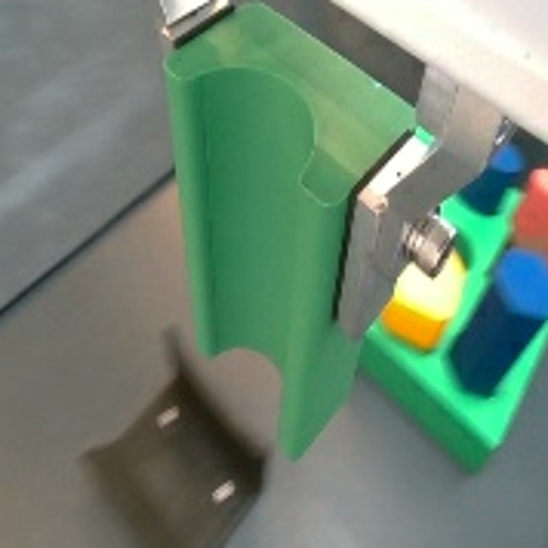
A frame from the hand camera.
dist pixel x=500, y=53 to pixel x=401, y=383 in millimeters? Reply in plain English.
The segment joining pixel x=500, y=53 and pixel x=401, y=383 has a length of 413 mm.
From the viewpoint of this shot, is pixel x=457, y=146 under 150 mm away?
Yes
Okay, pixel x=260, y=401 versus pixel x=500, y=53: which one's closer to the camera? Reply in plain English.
Of pixel x=500, y=53 and pixel x=260, y=401, the one nearer the lens is pixel x=500, y=53.
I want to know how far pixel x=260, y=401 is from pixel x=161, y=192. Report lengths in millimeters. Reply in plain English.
Pixel x=260, y=401 and pixel x=161, y=192 are 236 mm apart.
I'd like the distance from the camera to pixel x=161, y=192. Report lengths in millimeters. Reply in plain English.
The distance between the lens and pixel x=161, y=192 is 580 mm.
